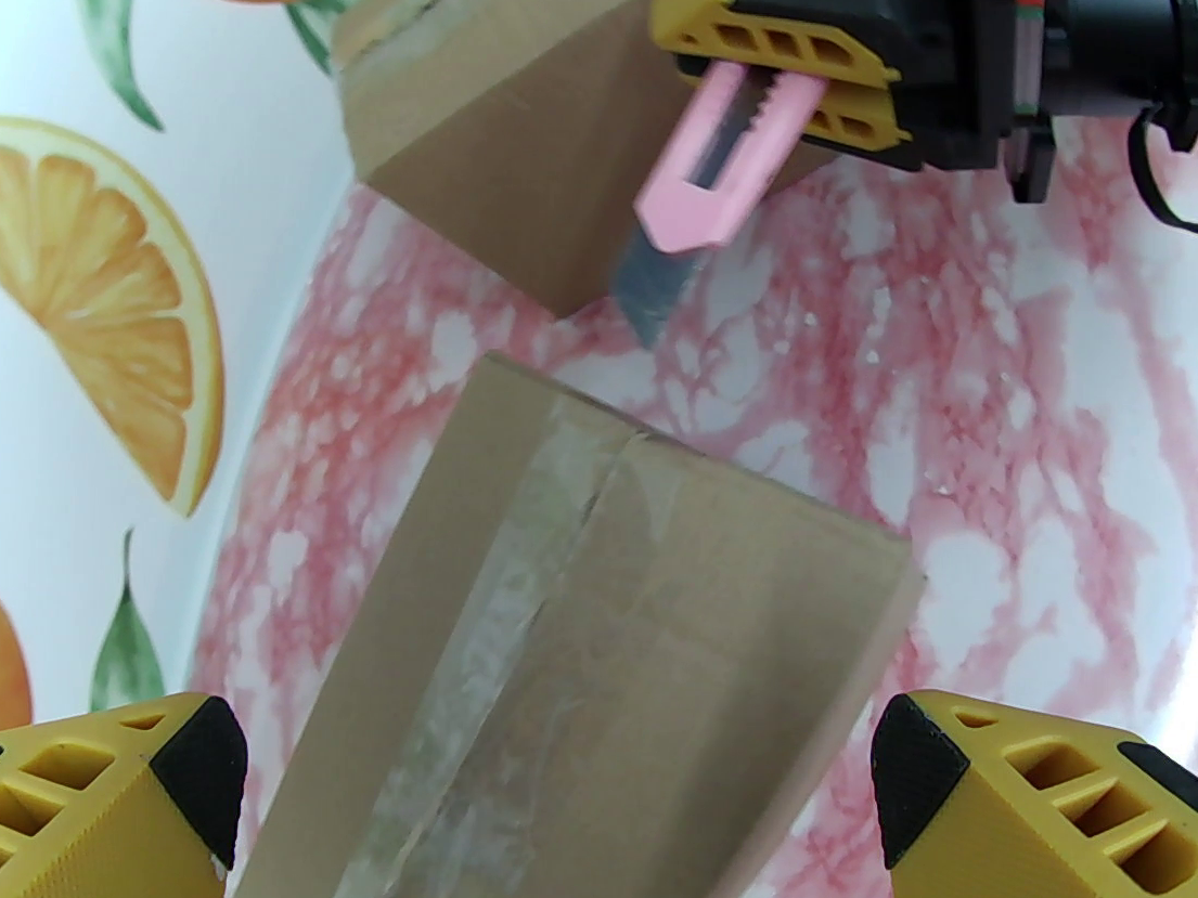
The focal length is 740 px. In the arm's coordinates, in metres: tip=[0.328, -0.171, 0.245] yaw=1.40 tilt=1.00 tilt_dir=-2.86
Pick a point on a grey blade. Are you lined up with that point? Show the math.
Grey blade: pixel (643, 294)
Where the gripper would land, going straight down: (831, 665)
Offset right in the image: about -0.001 m
Offset up in the image: about 0.092 m
Image right, in the arm's axes = (cos(yaw), sin(yaw)) = (cos(1.40), sin(1.40)) = (0.170, 0.985)
Image up, in the arm's axes = (-sin(yaw), cos(yaw)) = (-0.985, 0.170)
Move = offset right * image right + offset up * image up = -0.001 * (0.170, 0.985) + 0.092 * (-0.985, 0.170) = (-0.091, 0.015) m
Target = tip + move = (0.328, -0.171) + (-0.091, 0.015) = (0.237, -0.156) m
Length of the move = sqrt((-0.091)^2 + 0.015^2) = 0.092 m
Lined up (within 0.02 m)? 0.092 >= 0.02, so no
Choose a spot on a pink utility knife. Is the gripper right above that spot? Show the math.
Pink utility knife: pixel (703, 187)
Where the gripper would land, going straight down: (831, 665)
Offset right in the image: about 0.020 m, ignoring height (the point only appears left of the landing spot because of the viewpoint)
Offset up in the image: about 0.110 m
Image right, in the arm's axes = (cos(yaw), sin(yaw)) = (cos(1.40), sin(1.40)) = (0.170, 0.985)
Image up, in the arm's axes = (-sin(yaw), cos(yaw)) = (-0.985, 0.170)
Move = offset right * image right + offset up * image up = 0.020 * (0.170, 0.985) + 0.110 * (-0.985, 0.170) = (-0.105, 0.038) m
Target = tip + move = (0.328, -0.171) + (-0.105, 0.038) = (0.223, -0.133) m
Length of the move = sqrt((-0.105)^2 + 0.038^2) = 0.112 m
Lined up (within 0.02 m)? 0.112 >= 0.02, so no
